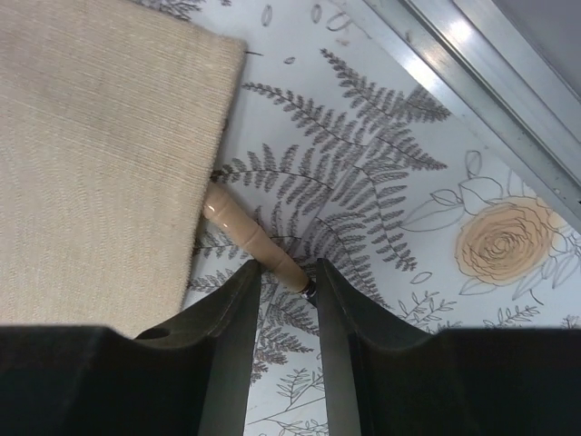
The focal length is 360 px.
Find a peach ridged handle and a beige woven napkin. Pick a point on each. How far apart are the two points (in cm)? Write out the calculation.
Peach ridged handle: at (222, 211), depth ≈ 13.6 cm
Beige woven napkin: at (118, 90), depth ≈ 12.2 cm
Gap across the image ≈ 5.3 cm
Depth gap = 13.6 - 12.2 = 1.4 cm
Straight-line distance = √(gap across the image² + depth gap²) = √(5.3² + 1.4²) = 5.5 cm
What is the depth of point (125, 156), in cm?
13.2
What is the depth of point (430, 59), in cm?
11.7
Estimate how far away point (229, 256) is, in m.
0.150
